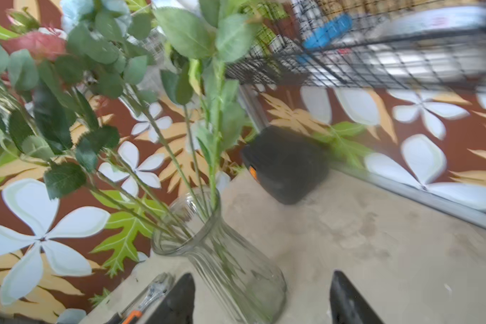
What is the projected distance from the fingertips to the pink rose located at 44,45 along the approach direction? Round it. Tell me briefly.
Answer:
Looks like 23cm.
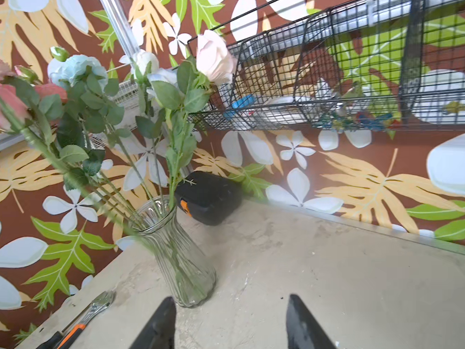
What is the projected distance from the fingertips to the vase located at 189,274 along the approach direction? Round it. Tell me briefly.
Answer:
Looks like 27cm.
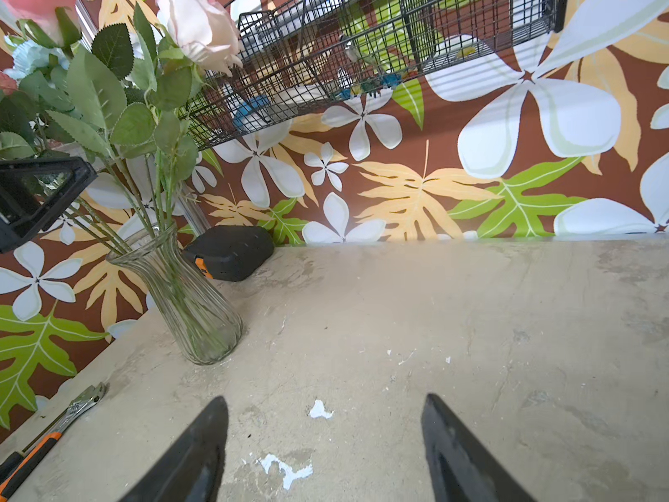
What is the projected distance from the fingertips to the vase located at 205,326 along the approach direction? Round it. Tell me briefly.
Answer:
Looks like 28cm.
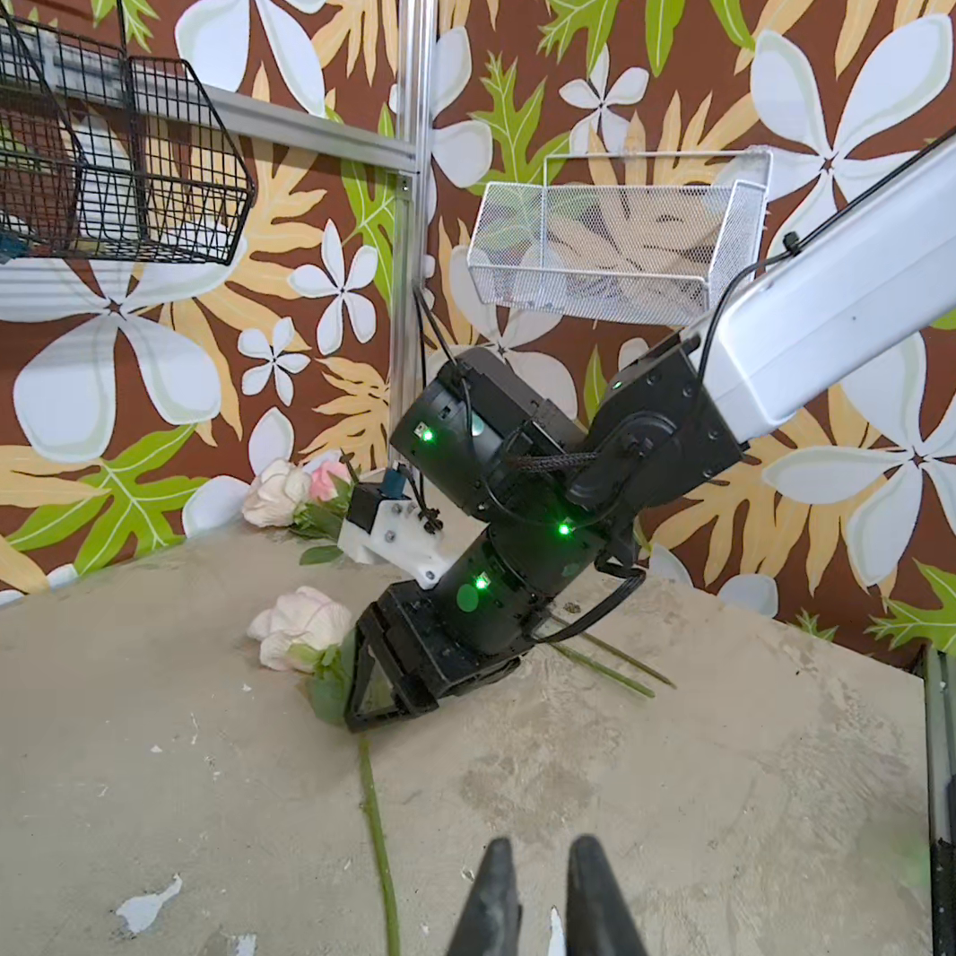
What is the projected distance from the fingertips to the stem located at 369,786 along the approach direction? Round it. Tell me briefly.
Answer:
Looks like 22cm.
